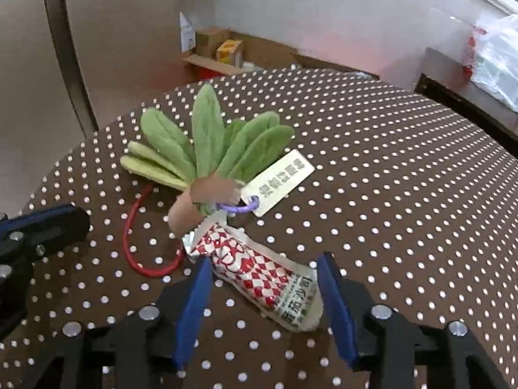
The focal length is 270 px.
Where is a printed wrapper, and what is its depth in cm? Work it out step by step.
Position in the image: (283, 288)
Opposite edges: (242, 294), (271, 250)
Size in pixels = √((271 − 242)² + (294 − 250)²) = 53 px
Real size ≈ 2.7 cm
Depth = focal length × real size / size in pixels = 270 × 2.7 / 53 = 13.8 cm
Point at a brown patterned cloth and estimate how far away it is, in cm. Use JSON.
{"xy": [424, 210], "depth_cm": 17.6}
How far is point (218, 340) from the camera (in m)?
0.115
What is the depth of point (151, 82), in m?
0.912
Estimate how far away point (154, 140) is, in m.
0.151
